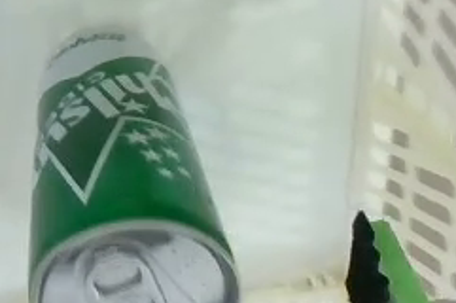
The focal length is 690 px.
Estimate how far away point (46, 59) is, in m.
0.269
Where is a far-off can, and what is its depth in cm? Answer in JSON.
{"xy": [135, 279], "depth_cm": 15.3}
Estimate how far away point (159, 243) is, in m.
0.150
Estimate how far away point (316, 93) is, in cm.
28.5
